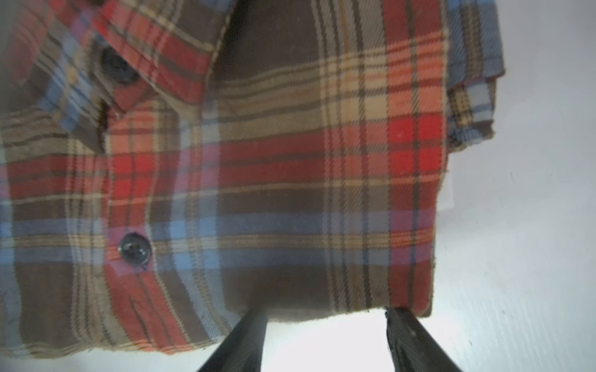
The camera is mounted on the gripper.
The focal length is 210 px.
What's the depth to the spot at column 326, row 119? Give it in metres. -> It's roughly 0.079 m from the lens.
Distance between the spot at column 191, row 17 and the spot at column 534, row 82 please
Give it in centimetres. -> The distance is about 17.1 cm.
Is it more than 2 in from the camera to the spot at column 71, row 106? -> Yep
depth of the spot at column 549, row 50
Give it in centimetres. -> I'd say 11.2 cm.
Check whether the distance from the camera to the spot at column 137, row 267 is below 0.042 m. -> Nope
